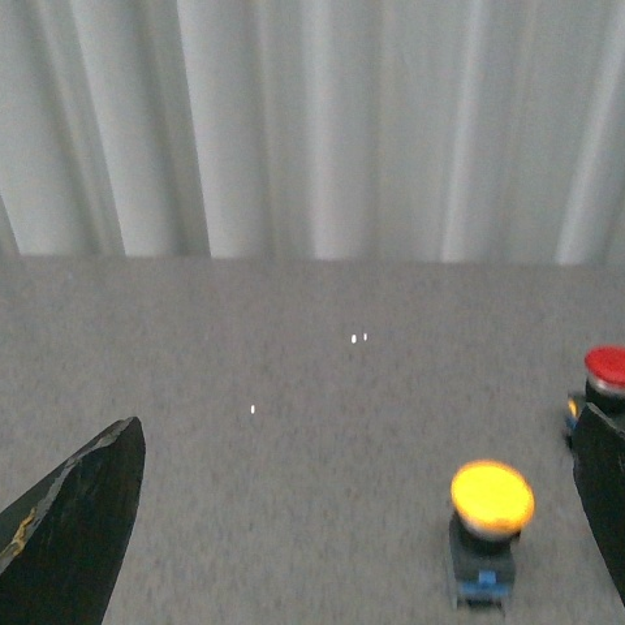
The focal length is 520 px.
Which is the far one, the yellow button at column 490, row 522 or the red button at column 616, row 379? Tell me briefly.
Farther: the red button

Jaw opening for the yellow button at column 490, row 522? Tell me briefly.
The yellow button at column 490, row 522: about 39 mm.

